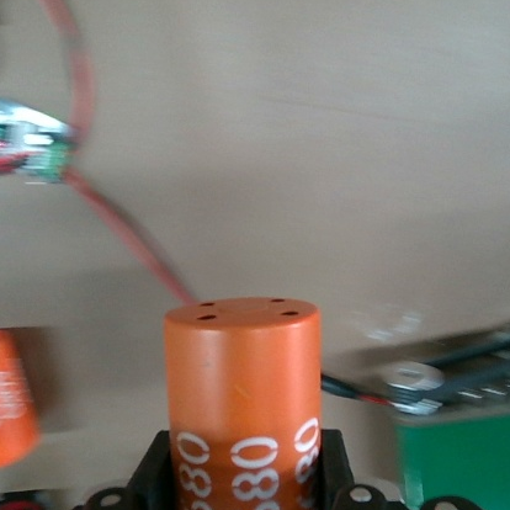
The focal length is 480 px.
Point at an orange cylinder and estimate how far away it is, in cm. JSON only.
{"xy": [242, 355], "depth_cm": 11.6}
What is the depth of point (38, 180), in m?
0.294
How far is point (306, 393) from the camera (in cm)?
12.5
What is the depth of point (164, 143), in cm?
29.0
